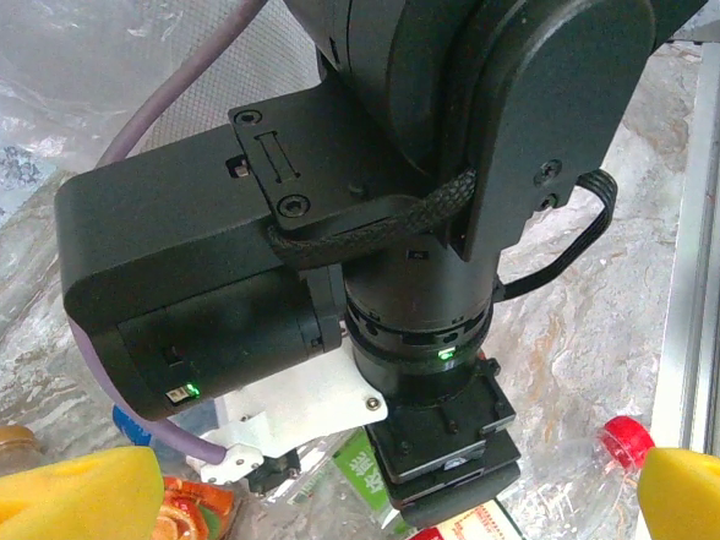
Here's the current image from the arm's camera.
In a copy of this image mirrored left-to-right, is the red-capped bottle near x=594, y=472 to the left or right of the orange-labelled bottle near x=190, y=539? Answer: Left
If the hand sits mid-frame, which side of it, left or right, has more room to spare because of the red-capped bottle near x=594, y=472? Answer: Left
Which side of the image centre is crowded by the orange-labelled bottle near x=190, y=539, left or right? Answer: Left
